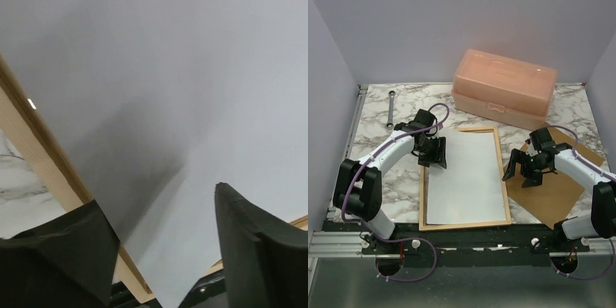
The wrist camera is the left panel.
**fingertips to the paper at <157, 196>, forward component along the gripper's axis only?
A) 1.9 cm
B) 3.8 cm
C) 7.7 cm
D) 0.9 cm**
B) 3.8 cm

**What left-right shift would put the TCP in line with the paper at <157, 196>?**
Left by 1.7 cm

